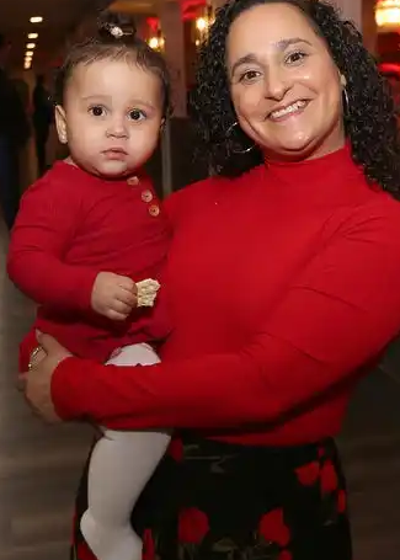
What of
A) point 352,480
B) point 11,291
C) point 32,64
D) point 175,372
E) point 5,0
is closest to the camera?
point 175,372

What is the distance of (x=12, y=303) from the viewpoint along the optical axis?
6513 mm

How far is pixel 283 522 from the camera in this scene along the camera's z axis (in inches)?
54.4

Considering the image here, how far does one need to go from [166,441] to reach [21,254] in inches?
13.1

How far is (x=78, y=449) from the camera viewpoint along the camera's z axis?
3953 mm

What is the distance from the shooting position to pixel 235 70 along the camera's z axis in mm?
1281

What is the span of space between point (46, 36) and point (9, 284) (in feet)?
63.9

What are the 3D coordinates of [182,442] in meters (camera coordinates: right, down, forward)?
(-0.02, 0.23, 1.41)

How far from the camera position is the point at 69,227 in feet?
4.61

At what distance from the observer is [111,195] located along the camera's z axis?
145 centimetres

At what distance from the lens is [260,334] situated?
1.16 meters

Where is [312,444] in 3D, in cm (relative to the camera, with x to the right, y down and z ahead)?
(16, 23, 138)

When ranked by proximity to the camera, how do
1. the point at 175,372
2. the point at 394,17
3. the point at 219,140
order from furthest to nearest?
the point at 394,17
the point at 219,140
the point at 175,372

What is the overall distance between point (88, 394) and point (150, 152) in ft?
1.33

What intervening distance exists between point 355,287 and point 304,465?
1.14 ft

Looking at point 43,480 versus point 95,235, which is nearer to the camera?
point 95,235

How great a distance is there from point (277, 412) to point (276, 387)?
45 millimetres

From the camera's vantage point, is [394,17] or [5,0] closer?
[394,17]

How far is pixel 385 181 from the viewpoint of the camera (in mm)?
1334

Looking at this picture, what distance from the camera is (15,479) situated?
3.70 m

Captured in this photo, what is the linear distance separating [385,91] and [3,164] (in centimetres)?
689

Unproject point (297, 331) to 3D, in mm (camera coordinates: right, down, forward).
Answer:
(114, 61, 1142)
